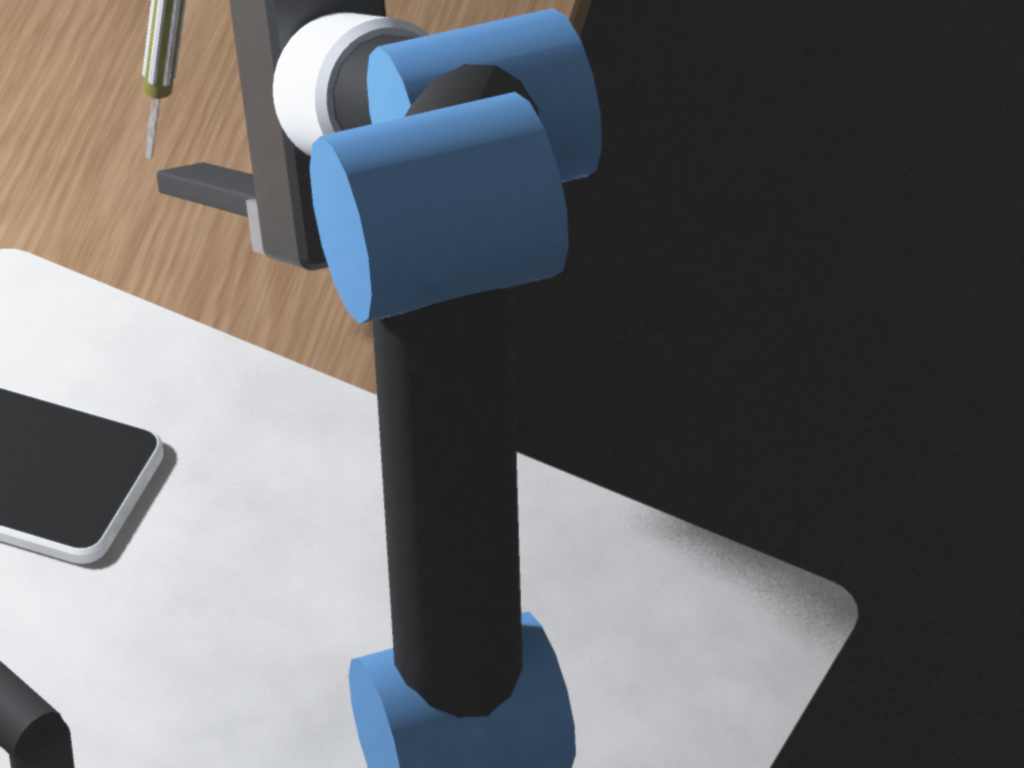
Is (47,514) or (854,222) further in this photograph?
(854,222)

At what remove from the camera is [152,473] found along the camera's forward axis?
123.8 cm

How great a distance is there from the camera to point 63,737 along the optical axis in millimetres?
910

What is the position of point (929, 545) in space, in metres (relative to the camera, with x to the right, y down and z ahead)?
(0.282, 0.109, 2.111)

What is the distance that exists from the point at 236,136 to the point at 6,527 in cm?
25.3

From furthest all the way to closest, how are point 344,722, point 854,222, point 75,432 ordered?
point 854,222, point 75,432, point 344,722

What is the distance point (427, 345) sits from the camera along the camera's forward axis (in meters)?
0.91

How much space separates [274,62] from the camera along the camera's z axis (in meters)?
1.08

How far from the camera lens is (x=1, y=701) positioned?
0.91 meters

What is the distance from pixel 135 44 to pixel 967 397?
94.0cm

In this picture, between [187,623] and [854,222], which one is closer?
[187,623]

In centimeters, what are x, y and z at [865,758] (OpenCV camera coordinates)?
(22.5, 23.8, 198.4)

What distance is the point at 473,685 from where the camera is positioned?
989 millimetres

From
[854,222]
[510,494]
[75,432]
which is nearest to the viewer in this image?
[510,494]

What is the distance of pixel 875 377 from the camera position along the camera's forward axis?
87.46 inches

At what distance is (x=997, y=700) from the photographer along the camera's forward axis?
6.625 ft

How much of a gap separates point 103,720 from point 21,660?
0.04 meters

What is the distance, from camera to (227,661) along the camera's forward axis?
117.6 centimetres

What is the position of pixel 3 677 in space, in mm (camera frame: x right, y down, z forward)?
(-149, 86, 914)

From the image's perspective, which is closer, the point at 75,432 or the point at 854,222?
the point at 75,432

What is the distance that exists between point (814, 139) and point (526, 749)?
56.88 inches

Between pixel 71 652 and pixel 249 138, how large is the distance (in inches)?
8.32

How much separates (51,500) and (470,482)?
1.073ft
